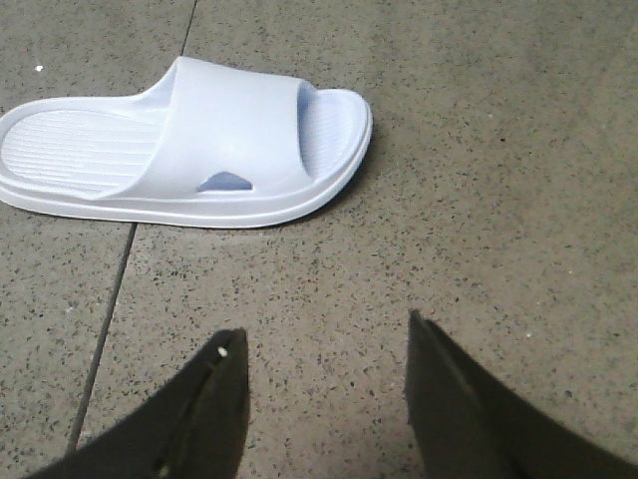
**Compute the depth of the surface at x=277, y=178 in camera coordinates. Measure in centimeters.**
28.1 cm

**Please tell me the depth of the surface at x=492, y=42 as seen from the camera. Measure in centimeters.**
40.4 cm

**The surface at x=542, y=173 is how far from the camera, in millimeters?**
319 mm

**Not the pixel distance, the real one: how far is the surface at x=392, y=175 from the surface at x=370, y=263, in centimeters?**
7.1 cm

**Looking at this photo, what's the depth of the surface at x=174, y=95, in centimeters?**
28.1 cm

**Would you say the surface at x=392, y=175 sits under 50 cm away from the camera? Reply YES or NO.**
YES

